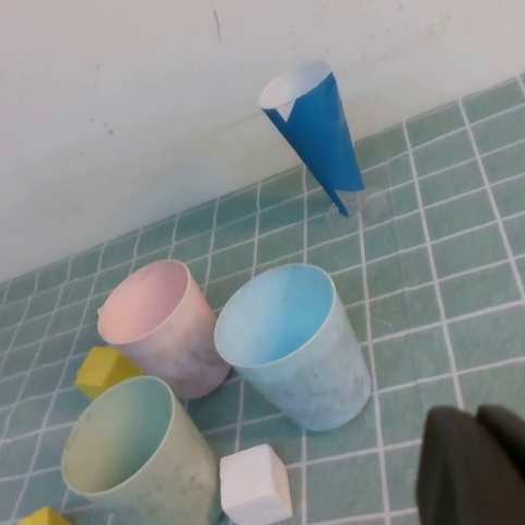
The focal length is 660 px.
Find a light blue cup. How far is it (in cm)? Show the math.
Location: (282, 333)
Edges: (258, 276), (323, 430)
Size in the image = sqrt((323 - 258)**2 + (430 - 276)**2) = 167 px
Physical size ~ 10.2 cm
Depth = focal length * physical size / size in the image = 660 * 10.2 / 167 = 40.3 cm
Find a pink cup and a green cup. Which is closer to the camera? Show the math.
Pink cup: pixel (168, 343), depth ~ 45.7 cm
Green cup: pixel (144, 486), depth ~ 36.7 cm
Depths: 36.7 < 45.7
Closer to the camera: green cup
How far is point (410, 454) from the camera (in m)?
0.365
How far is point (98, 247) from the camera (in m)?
0.733
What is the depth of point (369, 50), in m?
0.552
